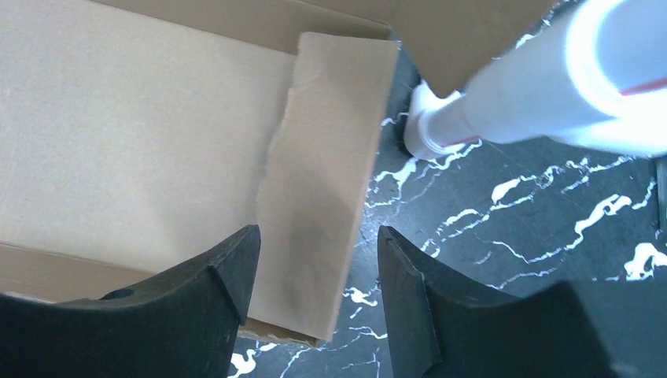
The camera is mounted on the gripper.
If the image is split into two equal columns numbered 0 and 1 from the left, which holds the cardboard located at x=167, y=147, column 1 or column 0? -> column 0
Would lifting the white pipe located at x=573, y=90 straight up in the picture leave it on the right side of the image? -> yes
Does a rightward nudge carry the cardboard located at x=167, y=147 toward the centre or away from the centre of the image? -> toward the centre
